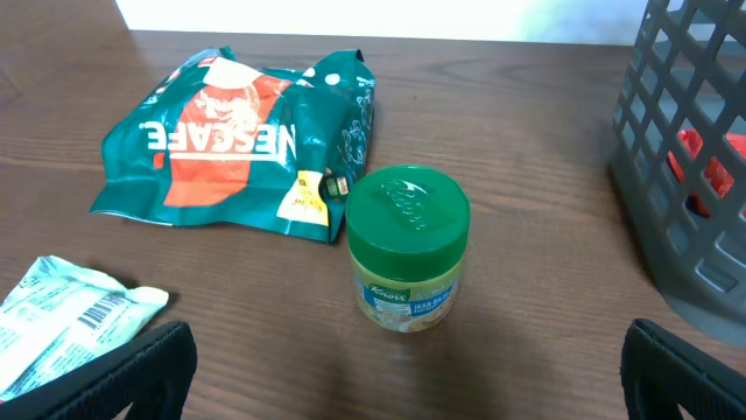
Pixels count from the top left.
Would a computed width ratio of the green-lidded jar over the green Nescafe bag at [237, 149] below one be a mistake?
no
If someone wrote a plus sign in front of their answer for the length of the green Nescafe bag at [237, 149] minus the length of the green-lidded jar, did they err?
no
